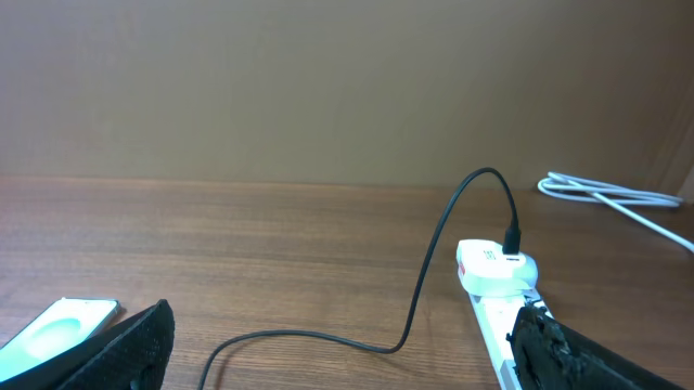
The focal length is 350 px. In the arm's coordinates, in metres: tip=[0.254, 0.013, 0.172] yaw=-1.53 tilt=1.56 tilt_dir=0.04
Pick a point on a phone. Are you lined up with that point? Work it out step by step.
Phone: at (76, 317)
Going straight down, the gripper lands: below the picture
Offset right in the picture ≈ -0.253 m
Offset up in the picture ≈ 0.177 m
Picture right, in the arm's axes = (cos(yaw), sin(yaw)) = (cos(-1.53), sin(-1.53)) = (0.041, -0.999)
Picture up, in the arm's axes = (-sin(yaw), cos(yaw)) = (0.999, 0.041)
Move = offset right × picture right + offset up × picture up = -0.253 × (0.041, -0.999) + 0.177 × (0.999, 0.041) = (0.166, 0.260) m
Target = tip + move = (0.254, 0.013) + (0.166, 0.260) = (0.420, 0.273) m
Distance to move = √(0.166² + 0.260²) = 0.308 m
Lined up (within 0.02 m)? 0.308 ≥ 0.02, so no
